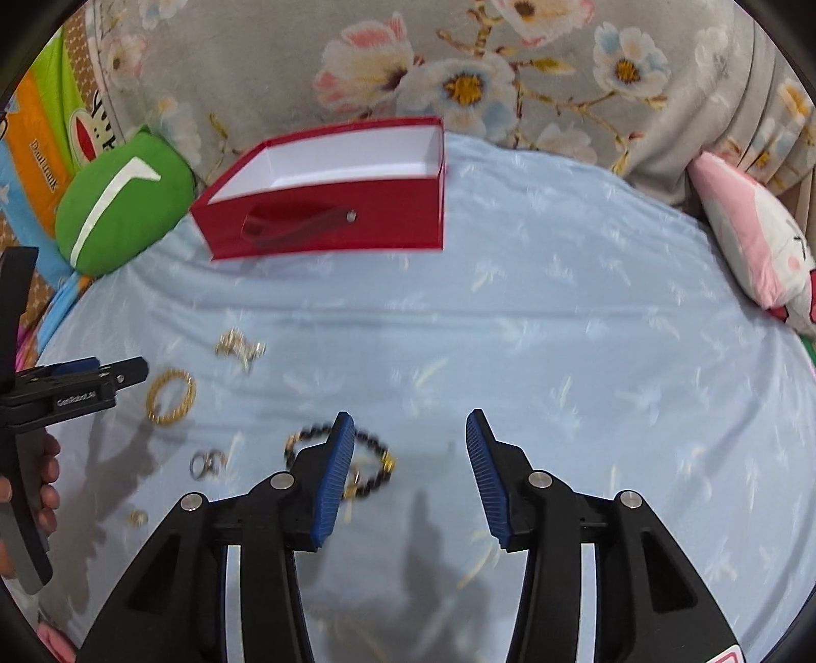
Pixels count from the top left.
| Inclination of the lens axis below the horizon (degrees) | 46° |
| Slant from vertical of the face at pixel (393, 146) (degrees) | 6° |
